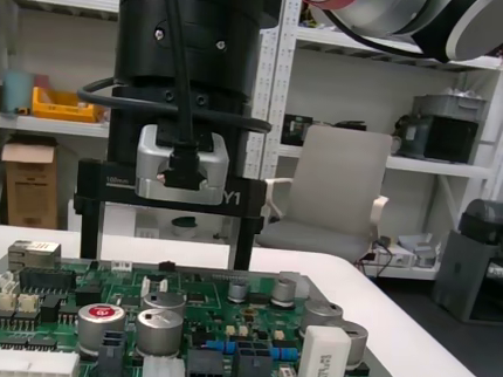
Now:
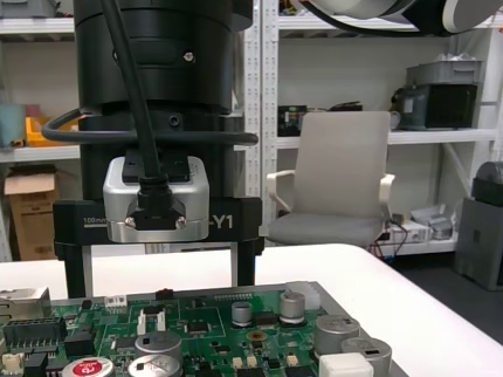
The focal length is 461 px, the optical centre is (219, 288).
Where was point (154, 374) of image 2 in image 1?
[161, 323]
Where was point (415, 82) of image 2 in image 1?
[421, 111]
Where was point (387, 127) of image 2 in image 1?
[388, 150]
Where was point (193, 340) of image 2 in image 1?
[191, 307]
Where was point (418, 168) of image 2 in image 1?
[411, 194]
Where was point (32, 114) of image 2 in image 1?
[40, 84]
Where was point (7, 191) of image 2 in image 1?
[5, 157]
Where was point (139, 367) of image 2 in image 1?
[147, 316]
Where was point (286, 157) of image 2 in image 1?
[285, 165]
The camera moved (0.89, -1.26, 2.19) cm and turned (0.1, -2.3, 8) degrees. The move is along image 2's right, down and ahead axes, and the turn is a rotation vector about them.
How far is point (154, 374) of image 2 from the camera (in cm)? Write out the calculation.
Same point in image 1: (161, 323)
Lens distortion: small
Without the rotation = (161, 323) rotated by (-0.1, 2.3, -8) degrees = (185, 330)
Parallax in y = 330 - 374 = -44 px
Pixels from centre = 330 - 288 = 42 px
Depth = (focal length × move down - pixels from centre × move ahead) / parallax = (461 × (-1.26) - 42 × 2.19) / (-44) = (-580.86 - 91.98) / (-44) = -672.84 / (-44) = 15.3 cm
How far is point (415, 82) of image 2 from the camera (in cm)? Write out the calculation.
Same point in image 1: (421, 111)
Lens distortion: small
Without the rotation = (421, 111) rotated by (-0.1, 2.3, -8) degrees = (416, 81)
Parallax in x = 416 - 415 = 1 px, too small to triangulate
Depth by eye ≈ 270.9 cm
